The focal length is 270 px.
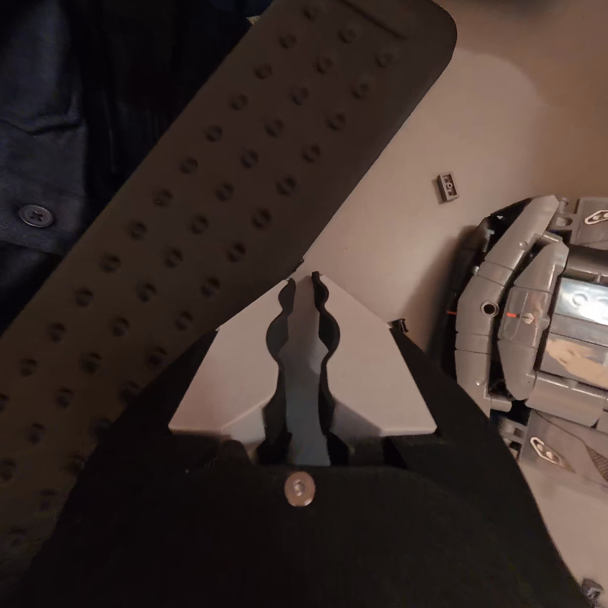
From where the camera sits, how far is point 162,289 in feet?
0.444

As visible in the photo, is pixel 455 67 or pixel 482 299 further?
pixel 455 67

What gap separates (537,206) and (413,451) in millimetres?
128

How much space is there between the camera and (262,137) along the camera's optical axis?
0.460 ft

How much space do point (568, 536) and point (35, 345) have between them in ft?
0.997

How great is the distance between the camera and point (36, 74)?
0.511 ft

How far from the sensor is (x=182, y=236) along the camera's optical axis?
0.137 m

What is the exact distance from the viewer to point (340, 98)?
14.2 cm

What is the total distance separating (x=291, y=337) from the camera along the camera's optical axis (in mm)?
155

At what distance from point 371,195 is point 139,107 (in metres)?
0.222

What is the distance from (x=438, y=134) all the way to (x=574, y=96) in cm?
8.8

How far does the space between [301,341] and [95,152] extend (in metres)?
0.194

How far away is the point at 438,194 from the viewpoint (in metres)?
0.161

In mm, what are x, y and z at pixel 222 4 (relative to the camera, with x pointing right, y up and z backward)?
(-57, 208, -186)

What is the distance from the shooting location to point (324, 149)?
0.463ft

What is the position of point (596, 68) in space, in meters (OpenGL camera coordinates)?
(0.180, 0.145, -0.165)

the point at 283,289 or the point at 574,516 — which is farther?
the point at 574,516

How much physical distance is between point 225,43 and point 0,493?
1.110ft

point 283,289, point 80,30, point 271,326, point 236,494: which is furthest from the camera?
point 80,30

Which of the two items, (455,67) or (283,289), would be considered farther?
(455,67)

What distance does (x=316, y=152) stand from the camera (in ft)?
0.462

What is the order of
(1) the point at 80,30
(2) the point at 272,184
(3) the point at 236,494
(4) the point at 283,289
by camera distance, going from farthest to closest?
(1) the point at 80,30 > (2) the point at 272,184 > (4) the point at 283,289 > (3) the point at 236,494

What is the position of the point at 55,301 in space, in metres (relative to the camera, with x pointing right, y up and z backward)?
(-0.124, 0.001, -0.133)
